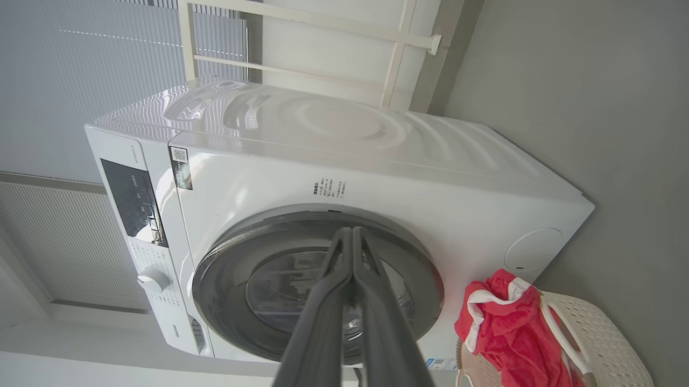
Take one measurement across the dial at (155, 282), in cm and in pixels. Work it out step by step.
Physical size ≈ 5.6 cm
Opposite edges: (144, 269), (162, 291)
Size in the image = √((162 − 144)² + (291 − 269)²) = 28 px
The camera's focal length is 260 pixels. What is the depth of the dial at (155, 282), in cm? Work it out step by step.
Distance = focal length × physical size ÷ size in the image = 260 × 5.6 ÷ 28 = 52.0 cm
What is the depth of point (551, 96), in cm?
62.0
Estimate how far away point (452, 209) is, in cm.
41.4
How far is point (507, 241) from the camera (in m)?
0.441
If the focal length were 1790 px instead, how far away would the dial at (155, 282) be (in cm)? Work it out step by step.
Distance = focal length × physical size ÷ size in the image = 1790 × 5.6 ÷ 28 = 358.0 cm
